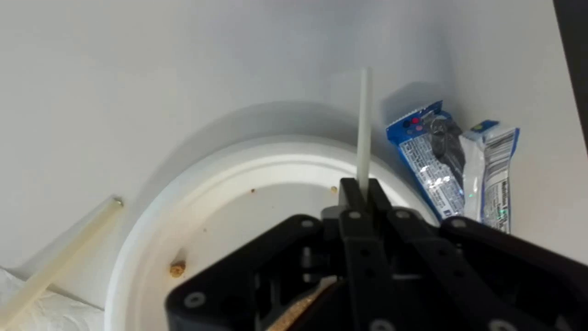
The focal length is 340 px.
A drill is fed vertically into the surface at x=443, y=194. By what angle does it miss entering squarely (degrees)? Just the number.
38

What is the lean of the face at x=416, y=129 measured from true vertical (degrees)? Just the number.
61

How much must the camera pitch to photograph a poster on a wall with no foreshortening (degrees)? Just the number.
80

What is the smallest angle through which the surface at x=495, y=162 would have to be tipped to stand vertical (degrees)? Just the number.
55

